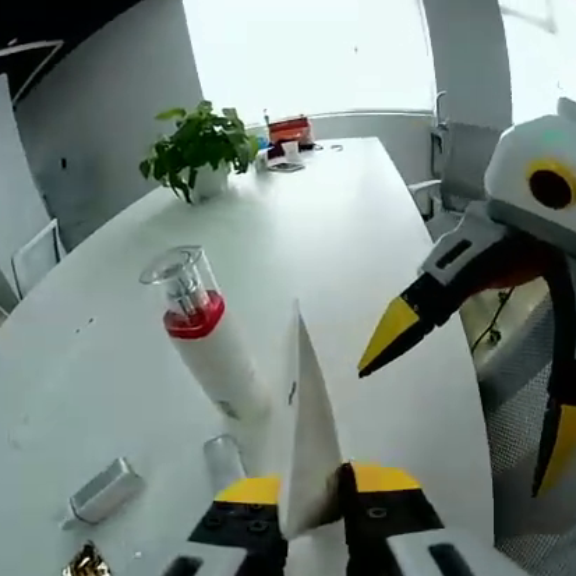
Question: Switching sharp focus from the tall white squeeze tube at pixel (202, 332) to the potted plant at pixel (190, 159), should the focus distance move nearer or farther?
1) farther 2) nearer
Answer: 1) farther

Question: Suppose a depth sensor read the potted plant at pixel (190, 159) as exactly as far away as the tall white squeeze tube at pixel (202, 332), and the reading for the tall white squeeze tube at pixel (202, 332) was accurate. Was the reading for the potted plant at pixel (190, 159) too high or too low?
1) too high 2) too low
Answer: 2) too low

